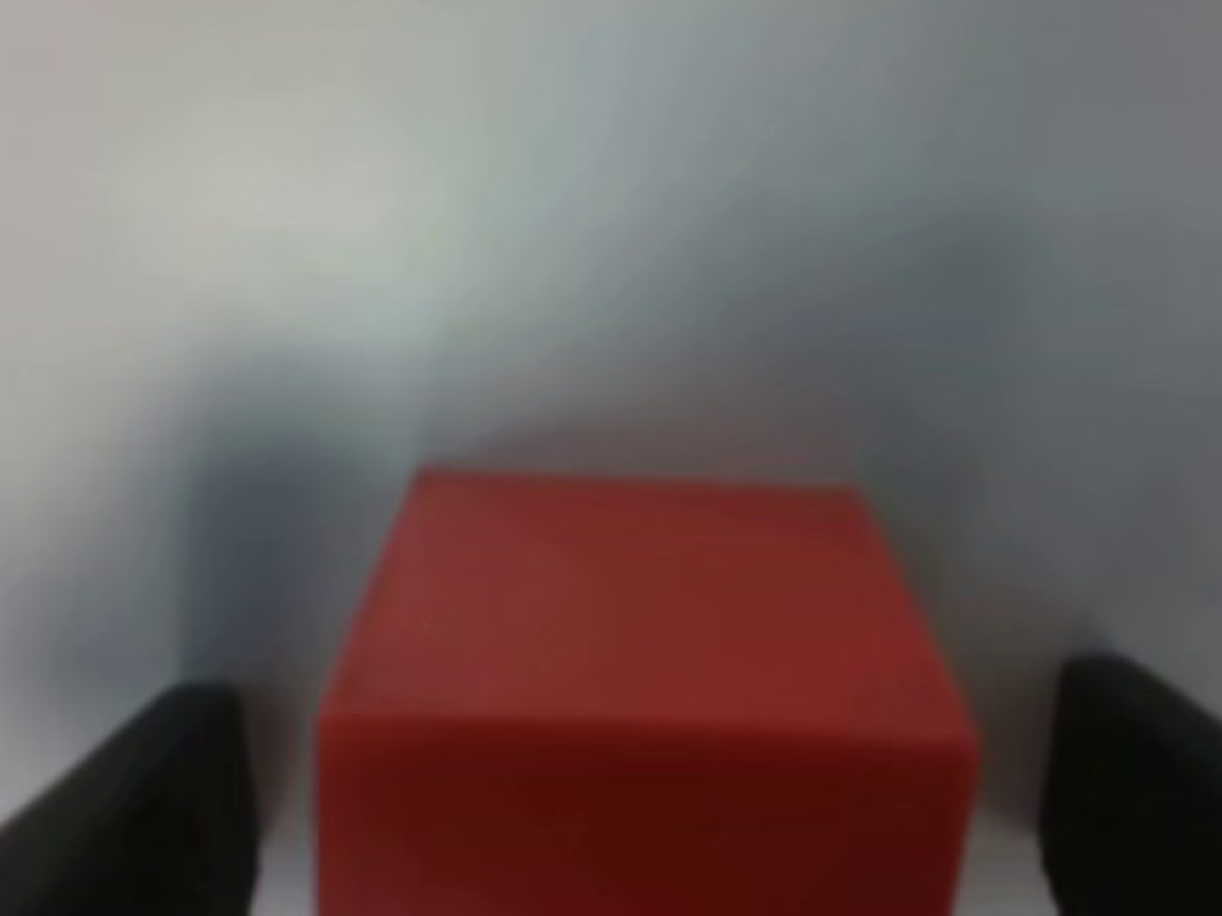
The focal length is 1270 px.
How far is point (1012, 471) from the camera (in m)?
0.108
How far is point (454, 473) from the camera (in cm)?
11.0
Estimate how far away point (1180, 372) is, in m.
0.105
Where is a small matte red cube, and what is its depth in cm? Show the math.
Location: (642, 687)
Edges: (328, 693), (959, 693)
Apparent span = 959 − 328 = 631 px
Actual span ≈ 4.1 cm
Distance = focal length × actual span / apparent span = 1270 × 4.1 / 631 = 8.3 cm
